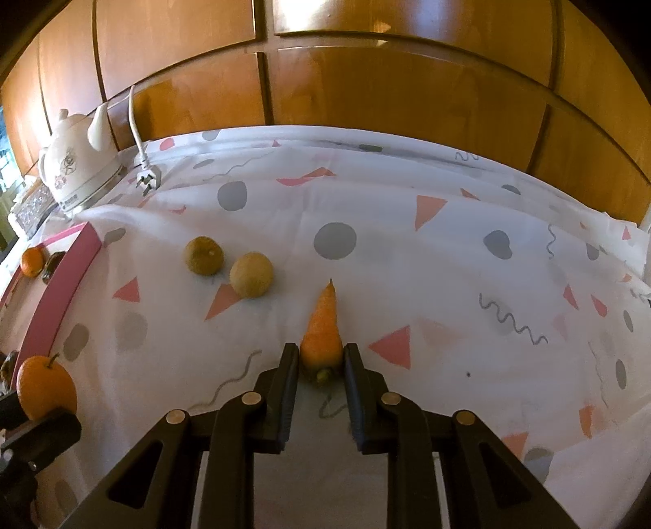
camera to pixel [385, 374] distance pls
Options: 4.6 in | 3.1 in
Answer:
4.6 in
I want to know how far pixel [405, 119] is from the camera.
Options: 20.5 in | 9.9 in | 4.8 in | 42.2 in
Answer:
9.9 in
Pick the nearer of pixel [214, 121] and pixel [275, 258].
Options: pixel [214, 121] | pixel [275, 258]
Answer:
pixel [275, 258]
